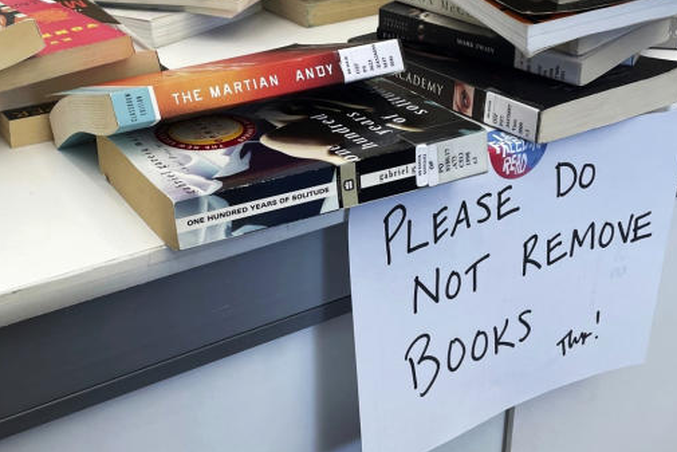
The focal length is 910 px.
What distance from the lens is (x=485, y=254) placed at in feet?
2.46

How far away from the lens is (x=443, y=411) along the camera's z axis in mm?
783

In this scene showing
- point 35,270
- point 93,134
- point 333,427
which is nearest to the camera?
point 35,270

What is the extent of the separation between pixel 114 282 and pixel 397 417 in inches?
11.5

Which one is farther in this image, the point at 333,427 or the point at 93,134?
the point at 333,427

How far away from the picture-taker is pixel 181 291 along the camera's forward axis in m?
0.63

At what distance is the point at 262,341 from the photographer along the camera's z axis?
69cm

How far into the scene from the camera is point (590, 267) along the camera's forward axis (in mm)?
838

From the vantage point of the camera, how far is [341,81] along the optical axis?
633 millimetres

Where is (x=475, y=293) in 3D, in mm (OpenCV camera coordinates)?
(110, 53, 760)

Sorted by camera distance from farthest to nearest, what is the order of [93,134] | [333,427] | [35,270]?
[333,427] → [93,134] → [35,270]

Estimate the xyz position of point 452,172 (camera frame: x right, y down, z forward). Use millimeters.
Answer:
(76, -37, 621)

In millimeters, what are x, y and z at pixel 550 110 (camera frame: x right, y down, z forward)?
(155, -85, 681)

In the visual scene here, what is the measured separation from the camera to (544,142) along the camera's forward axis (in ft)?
2.32

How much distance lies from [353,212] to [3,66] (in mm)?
280

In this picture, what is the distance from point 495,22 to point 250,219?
0.26 meters

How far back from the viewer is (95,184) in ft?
2.12

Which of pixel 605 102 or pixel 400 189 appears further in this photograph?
pixel 605 102

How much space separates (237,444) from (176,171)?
26cm

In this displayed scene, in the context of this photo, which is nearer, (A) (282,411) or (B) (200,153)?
(B) (200,153)

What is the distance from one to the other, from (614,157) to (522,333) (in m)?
0.17

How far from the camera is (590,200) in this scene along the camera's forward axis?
80 centimetres

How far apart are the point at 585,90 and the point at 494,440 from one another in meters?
0.35
